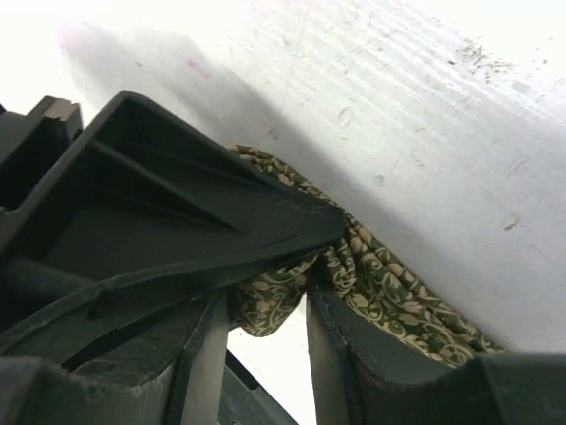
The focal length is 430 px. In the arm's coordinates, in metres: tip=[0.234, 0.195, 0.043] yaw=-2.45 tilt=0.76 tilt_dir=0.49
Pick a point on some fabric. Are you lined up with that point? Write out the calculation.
Fabric: pixel (375, 284)
Where the gripper would land if lowered vertically: (267, 287)
Offset right in the image ≈ 0.029 m
Offset up in the image ≈ 0.006 m
Image right, in the arm's axes = (cos(yaw), sin(yaw)) = (cos(-2.45), sin(-2.45)) = (-0.770, -0.638)
Image up, in the arm's axes = (-sin(yaw), cos(yaw)) = (0.638, -0.770)
Move = offset right × image right + offset up × image up = 0.029 × (-0.770, -0.638) + 0.006 × (0.638, -0.770) = (-0.019, -0.023) m
Goal = tip + move = (0.234, 0.195) + (-0.019, -0.023) = (0.215, 0.172) m
Distance to move = √((-0.019)² + (-0.023)²) = 0.030 m
Lined up (within 0.02 m)? 0.030 ≥ 0.02, so no
